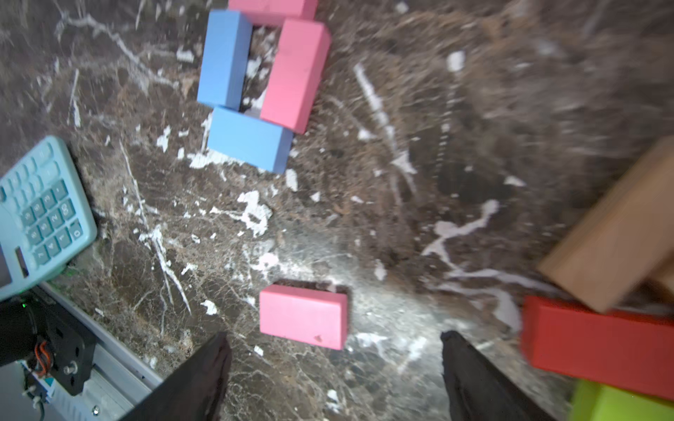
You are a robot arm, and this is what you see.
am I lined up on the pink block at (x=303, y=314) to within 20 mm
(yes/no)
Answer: no
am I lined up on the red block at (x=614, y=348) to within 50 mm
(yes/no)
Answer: no
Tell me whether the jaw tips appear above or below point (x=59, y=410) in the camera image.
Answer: above
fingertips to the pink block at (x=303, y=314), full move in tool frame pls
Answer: left 22 mm, then down 39 mm, then forward 49 mm
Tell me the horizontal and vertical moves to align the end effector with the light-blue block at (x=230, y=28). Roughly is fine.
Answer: left 74 mm, then up 120 mm
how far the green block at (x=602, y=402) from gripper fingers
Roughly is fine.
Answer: 126 mm
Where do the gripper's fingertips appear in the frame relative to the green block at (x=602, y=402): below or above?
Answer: above
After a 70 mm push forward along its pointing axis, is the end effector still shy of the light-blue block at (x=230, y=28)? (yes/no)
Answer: yes
